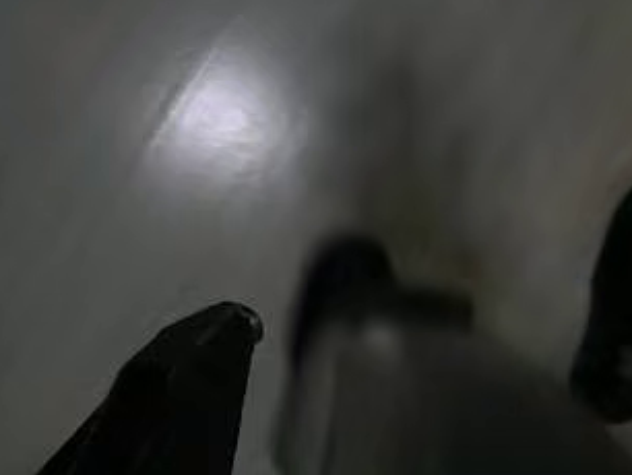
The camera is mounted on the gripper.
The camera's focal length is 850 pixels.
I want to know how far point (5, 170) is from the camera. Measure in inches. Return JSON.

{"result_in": 23.5}

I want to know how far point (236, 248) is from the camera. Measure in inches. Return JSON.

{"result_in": 23.6}

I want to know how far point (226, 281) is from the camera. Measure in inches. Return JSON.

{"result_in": 23.8}

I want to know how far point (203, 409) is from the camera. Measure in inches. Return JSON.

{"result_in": 3.7}

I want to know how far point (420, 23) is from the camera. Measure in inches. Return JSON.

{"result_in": 23.0}

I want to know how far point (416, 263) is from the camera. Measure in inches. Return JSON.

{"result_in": 24.1}

